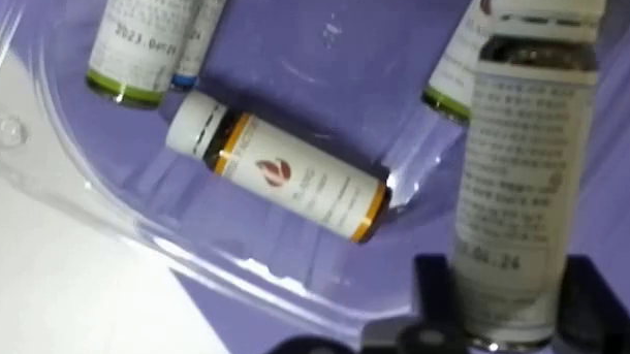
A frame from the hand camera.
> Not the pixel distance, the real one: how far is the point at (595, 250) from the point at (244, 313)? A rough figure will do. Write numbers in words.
fourteen centimetres
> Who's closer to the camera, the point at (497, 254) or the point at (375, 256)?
the point at (497, 254)
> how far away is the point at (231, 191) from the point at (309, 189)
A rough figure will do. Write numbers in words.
four centimetres
